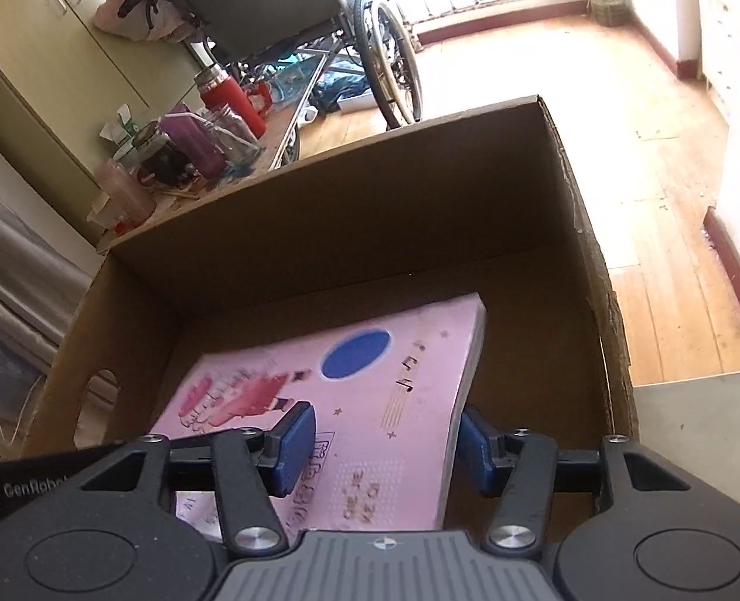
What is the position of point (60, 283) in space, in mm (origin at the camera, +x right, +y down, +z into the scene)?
(-780, -47, 911)

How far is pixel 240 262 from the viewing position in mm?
338

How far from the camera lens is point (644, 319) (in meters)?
0.727

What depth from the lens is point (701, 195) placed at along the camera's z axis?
0.803m

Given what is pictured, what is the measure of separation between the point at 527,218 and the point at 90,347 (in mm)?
350

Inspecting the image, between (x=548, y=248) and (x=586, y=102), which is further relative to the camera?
(x=586, y=102)

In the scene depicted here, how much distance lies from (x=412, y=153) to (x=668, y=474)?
216mm

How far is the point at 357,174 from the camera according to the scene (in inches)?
10.27

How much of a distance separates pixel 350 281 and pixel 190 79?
4.742ft

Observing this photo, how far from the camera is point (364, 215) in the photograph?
284 mm

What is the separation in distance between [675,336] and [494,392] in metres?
0.667

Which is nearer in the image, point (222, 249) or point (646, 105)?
point (222, 249)

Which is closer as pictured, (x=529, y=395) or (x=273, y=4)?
(x=529, y=395)

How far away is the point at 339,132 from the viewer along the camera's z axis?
168.0 cm

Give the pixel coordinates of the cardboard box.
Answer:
(589, 235)

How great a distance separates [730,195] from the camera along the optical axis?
617mm

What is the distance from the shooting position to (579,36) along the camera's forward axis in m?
1.388

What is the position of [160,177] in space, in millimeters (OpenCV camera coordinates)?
(-473, -277, 886)
